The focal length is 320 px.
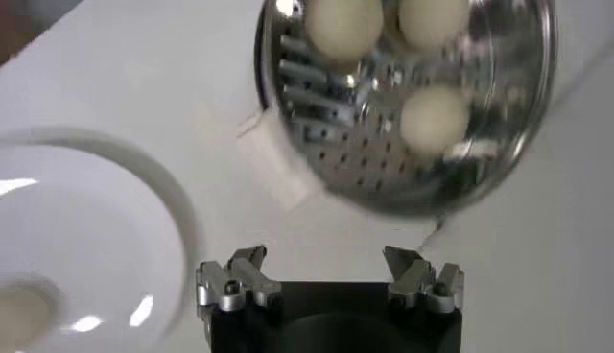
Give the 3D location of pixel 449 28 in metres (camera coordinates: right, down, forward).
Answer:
(0.145, -0.158, 0.329)

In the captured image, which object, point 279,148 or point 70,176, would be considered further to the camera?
point 70,176

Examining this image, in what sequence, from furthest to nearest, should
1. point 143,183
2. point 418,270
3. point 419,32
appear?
point 143,183 > point 419,32 > point 418,270

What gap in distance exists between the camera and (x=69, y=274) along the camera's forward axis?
1.365ft

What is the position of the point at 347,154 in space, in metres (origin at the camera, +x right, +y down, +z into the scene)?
(0.041, -0.028, 0.353)

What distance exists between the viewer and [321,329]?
0.433ft

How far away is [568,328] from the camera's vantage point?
2.326 feet

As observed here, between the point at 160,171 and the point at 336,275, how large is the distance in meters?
0.319

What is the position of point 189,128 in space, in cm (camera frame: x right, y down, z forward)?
(-16.7, -7.2, 43.9)

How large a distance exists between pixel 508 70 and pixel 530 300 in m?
0.541

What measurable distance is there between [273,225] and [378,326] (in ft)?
1.202

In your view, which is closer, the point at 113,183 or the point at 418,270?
the point at 418,270

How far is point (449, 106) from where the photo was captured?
0.337 metres

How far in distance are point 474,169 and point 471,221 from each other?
292 mm

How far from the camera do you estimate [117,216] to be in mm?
420

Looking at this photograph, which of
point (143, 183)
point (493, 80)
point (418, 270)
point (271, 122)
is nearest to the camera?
point (418, 270)

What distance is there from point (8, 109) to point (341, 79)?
395 mm

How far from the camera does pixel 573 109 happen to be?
0.621 m

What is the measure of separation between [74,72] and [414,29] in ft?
1.342

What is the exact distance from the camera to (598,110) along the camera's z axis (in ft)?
2.125

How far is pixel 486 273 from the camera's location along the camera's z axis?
61.9cm

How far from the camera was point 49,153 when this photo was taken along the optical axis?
1.248ft

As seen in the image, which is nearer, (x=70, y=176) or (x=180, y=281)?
(x=70, y=176)
